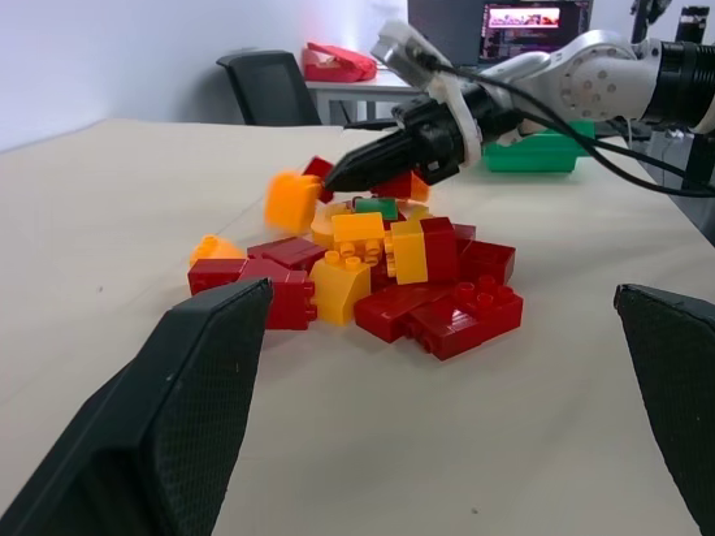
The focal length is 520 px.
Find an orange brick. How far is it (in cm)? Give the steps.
Location: (294, 199)
Edge pixels: (265, 196), (315, 208)
Span in pixels = sqrt((315 - 265)^2 + (208 - 196)^2) = 51 px
True span ≈ 4.1 cm
Depth = focal length * true span / span in pixels = 520 * 4.1 / 51 = 41.8 cm
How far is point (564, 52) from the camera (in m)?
0.353
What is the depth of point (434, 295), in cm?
30.3
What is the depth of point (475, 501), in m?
0.195
